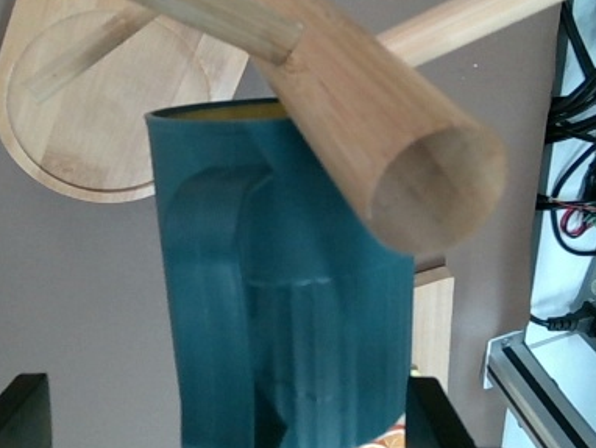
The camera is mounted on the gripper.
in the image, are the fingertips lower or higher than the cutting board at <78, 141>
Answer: Lower.
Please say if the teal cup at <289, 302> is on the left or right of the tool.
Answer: right
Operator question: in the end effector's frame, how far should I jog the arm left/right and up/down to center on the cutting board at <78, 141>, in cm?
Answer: left by 10.5; up by 6.9
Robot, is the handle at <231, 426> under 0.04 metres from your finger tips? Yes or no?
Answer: Yes.
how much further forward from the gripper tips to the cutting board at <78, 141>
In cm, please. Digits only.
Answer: 21.6
